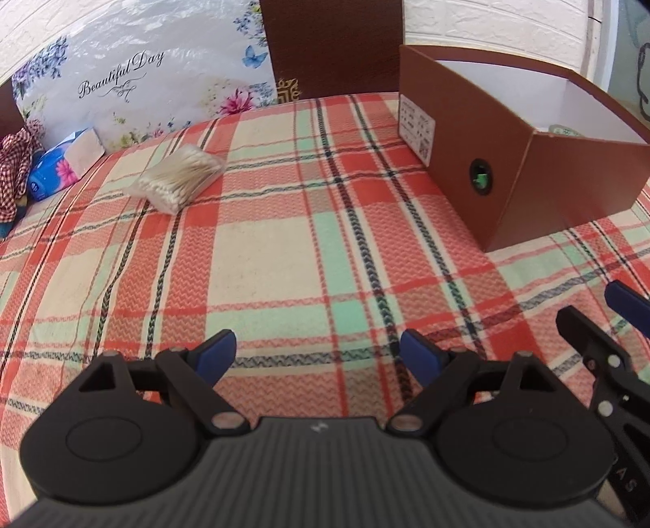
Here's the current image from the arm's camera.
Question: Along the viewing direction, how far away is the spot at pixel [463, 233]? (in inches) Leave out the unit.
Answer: 8.4

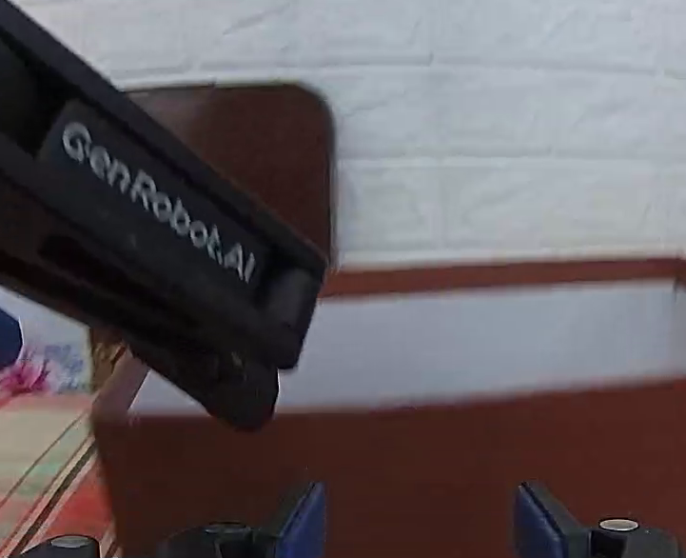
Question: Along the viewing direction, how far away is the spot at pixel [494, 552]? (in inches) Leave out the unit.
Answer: 7.8

